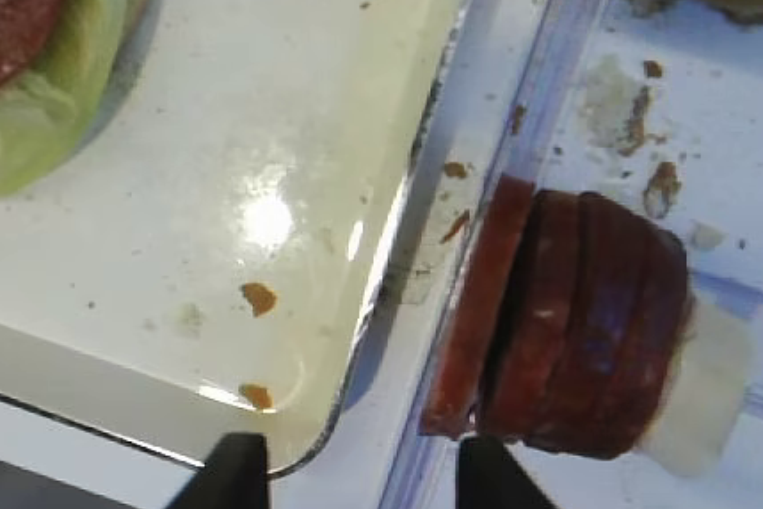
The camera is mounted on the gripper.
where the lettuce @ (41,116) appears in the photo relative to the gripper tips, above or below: above
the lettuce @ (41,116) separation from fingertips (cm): 15.0
